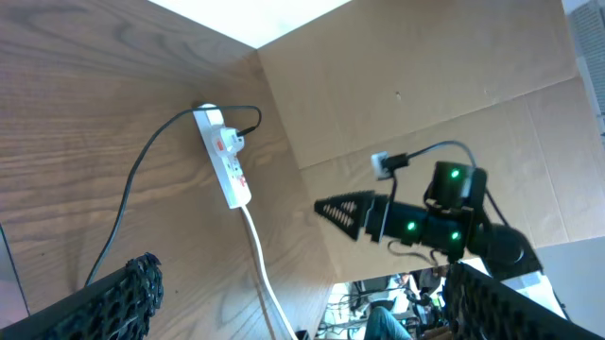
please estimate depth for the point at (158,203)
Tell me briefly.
0.443 metres, roughly.
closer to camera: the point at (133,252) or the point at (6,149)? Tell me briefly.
The point at (6,149).
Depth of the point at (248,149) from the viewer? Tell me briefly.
Depth: 0.743 metres.
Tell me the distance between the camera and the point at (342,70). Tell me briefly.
About 0.908 metres from the camera.
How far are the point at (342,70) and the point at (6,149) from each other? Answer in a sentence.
It comes to 0.784 metres.
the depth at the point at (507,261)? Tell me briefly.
Roughly 0.379 metres.
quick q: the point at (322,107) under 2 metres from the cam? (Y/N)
Y
